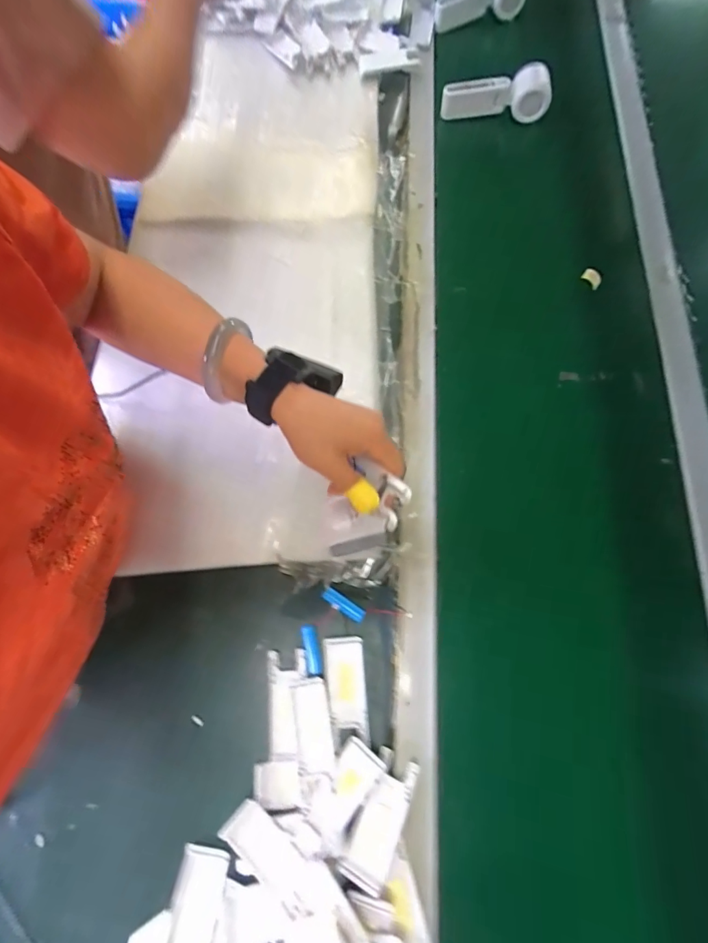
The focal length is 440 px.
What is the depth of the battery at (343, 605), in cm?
48.5
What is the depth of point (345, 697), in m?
0.456
